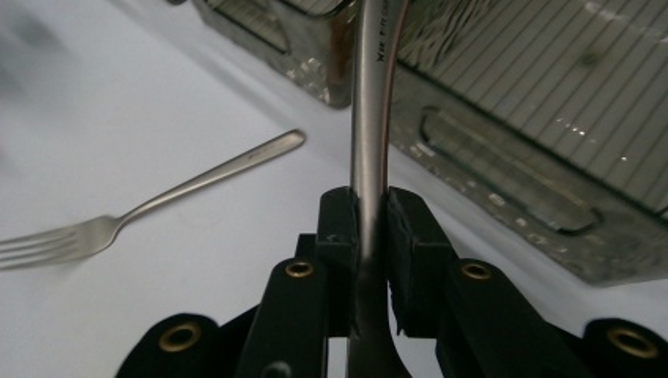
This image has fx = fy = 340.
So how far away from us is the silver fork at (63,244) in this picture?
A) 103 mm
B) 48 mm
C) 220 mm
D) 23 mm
C
